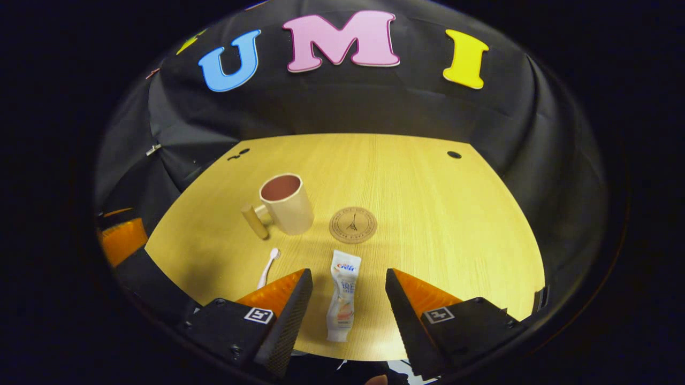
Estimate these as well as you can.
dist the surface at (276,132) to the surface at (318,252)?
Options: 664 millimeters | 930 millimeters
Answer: 664 millimeters
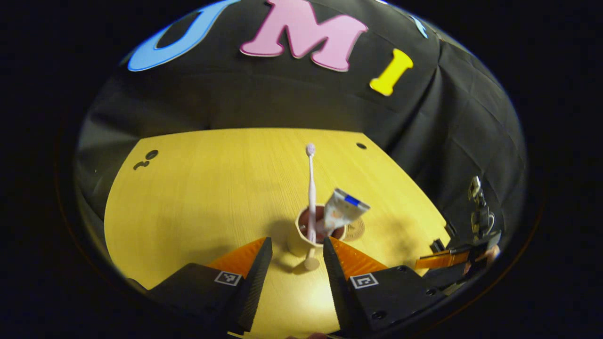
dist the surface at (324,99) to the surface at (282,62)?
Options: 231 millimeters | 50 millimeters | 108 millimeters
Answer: 231 millimeters
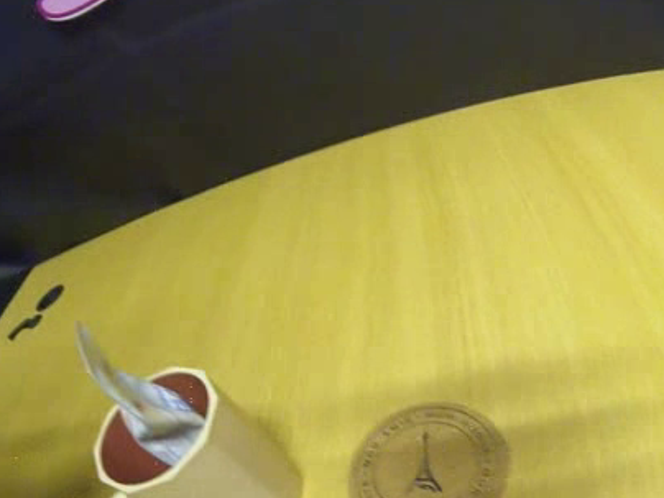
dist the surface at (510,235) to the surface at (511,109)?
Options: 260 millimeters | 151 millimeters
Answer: 260 millimeters
